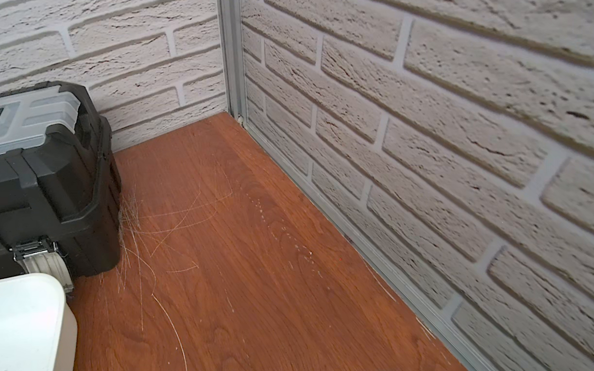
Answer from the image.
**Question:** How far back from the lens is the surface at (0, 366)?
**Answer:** I'd estimate 28.2 cm.

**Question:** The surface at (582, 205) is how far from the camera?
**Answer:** I'd estimate 27.6 cm.

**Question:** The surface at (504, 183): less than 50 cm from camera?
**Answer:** Yes

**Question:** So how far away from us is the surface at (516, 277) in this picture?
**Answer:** Estimated at 33.4 cm.

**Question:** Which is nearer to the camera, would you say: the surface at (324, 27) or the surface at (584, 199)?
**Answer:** The surface at (584, 199), by the look of it.

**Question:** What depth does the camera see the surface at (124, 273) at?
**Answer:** Maybe 38.3 cm.

